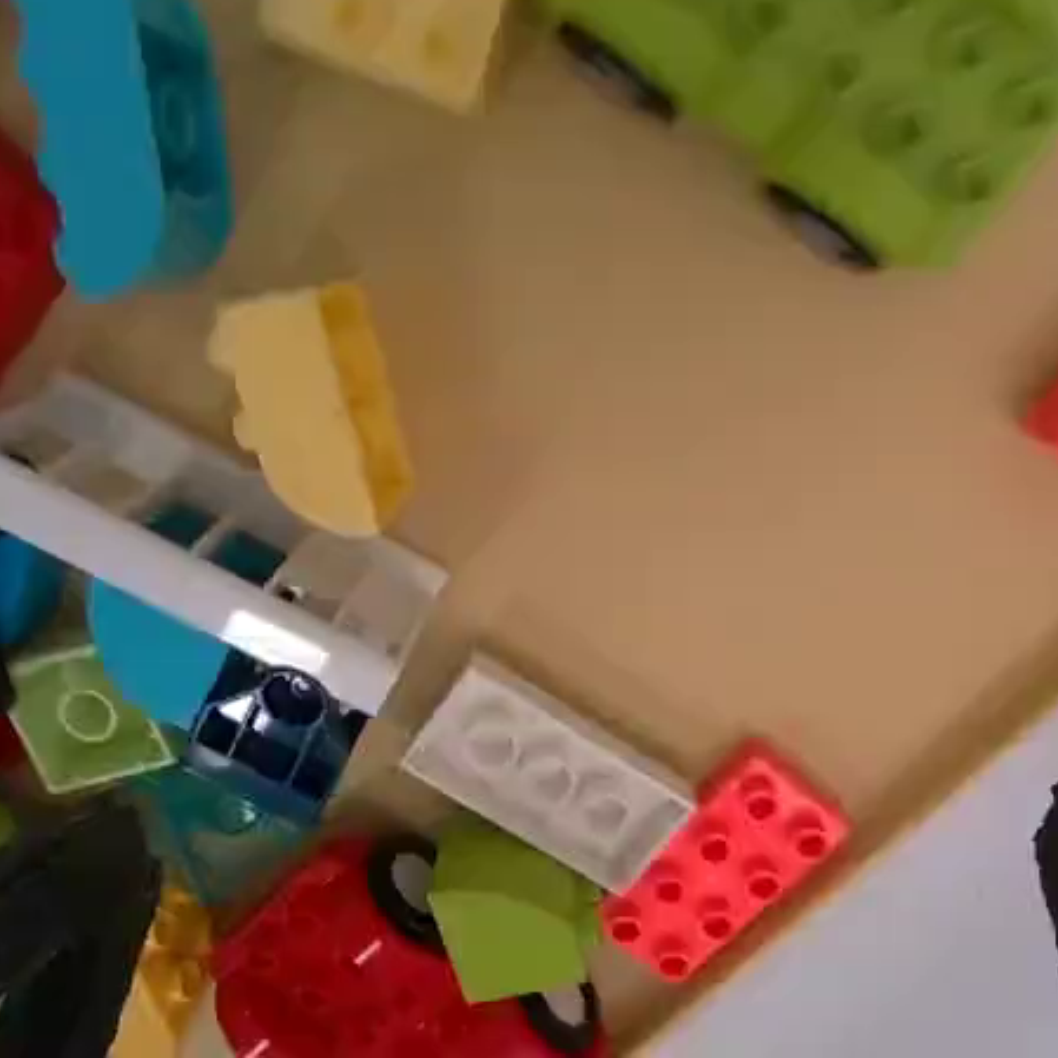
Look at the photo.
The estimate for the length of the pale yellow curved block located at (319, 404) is 4.7 cm.
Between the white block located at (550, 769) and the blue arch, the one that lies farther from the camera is the white block.
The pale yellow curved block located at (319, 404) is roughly 3.1 cm across.
